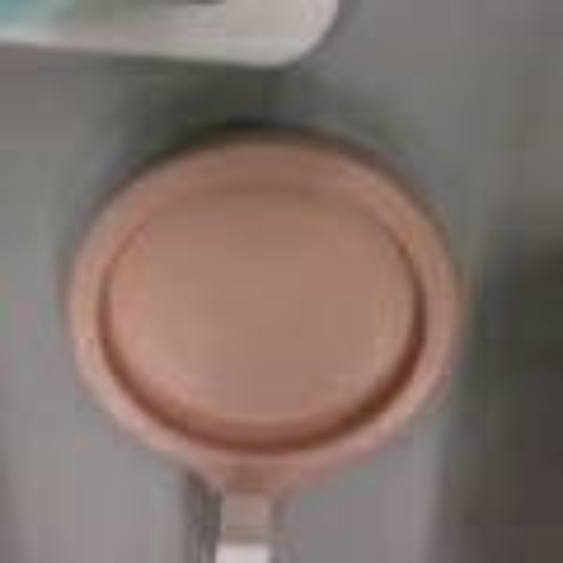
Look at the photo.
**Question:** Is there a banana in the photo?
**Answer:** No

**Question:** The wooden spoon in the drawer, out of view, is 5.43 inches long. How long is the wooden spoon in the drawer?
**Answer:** 5.43 inches

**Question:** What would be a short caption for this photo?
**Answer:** Pinkish-brown pan on a grey surface

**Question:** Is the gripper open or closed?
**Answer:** Can't tell from this view

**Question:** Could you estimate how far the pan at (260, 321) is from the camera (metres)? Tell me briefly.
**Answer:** About 0.262 m.

